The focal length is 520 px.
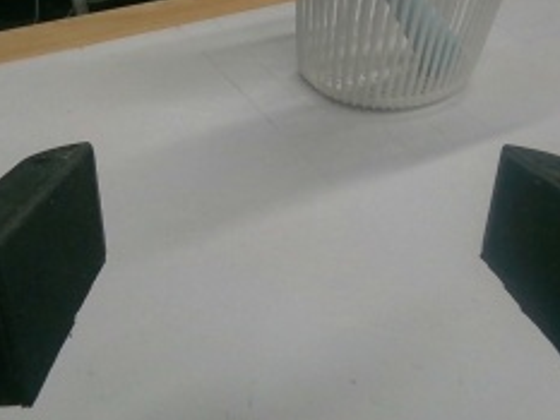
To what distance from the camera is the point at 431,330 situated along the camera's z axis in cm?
22.6

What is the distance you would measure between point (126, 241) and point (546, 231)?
0.20 m

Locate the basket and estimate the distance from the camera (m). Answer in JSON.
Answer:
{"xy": [402, 22], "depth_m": 0.297}

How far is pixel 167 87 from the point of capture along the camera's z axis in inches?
14.03

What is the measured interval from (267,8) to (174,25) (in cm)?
8.6

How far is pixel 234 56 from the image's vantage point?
391 millimetres

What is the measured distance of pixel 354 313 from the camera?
0.23 m

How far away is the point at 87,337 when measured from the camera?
0.21 metres

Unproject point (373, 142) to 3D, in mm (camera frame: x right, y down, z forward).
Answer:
(57, -41, 321)

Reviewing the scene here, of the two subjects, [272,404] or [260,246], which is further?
[260,246]

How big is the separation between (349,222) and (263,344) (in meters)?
0.09

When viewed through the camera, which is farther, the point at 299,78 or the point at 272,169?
the point at 299,78

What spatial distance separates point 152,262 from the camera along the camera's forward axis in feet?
0.81

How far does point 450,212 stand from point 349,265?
0.07 metres

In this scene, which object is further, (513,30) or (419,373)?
(513,30)

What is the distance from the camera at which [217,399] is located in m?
0.20

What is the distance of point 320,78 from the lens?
344mm

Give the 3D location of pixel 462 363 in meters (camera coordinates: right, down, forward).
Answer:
(0.075, 0.063, 0.216)
